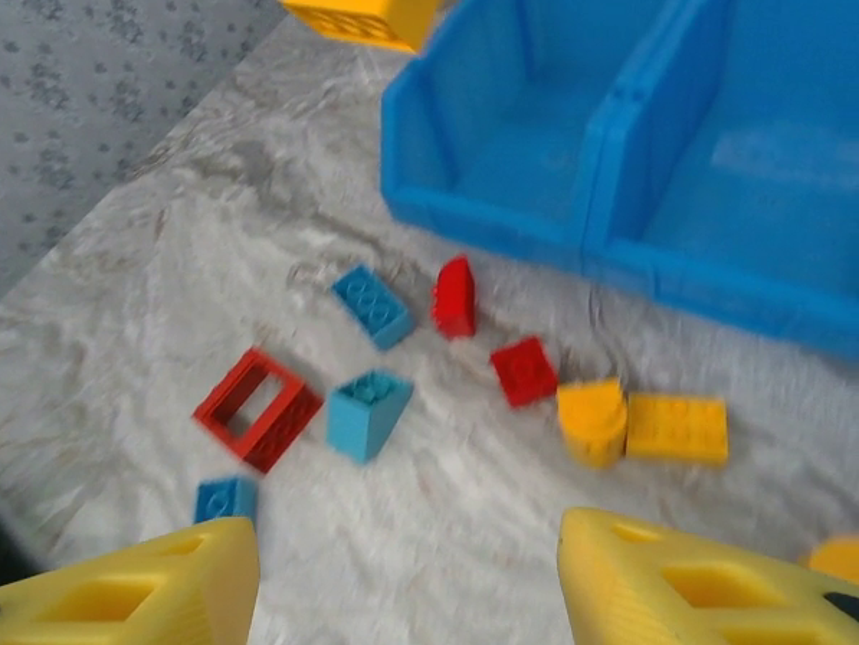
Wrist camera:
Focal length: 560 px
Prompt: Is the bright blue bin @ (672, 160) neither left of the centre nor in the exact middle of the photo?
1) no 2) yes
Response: 2

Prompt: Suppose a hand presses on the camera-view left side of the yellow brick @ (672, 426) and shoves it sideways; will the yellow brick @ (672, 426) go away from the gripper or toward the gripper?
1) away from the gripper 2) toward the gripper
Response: 1

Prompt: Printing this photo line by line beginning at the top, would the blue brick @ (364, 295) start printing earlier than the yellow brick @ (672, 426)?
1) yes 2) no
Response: 1

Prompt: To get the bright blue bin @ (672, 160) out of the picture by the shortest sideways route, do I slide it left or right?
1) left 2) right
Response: 2

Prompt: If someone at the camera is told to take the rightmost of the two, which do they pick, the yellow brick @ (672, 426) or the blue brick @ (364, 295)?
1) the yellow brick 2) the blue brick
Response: 1

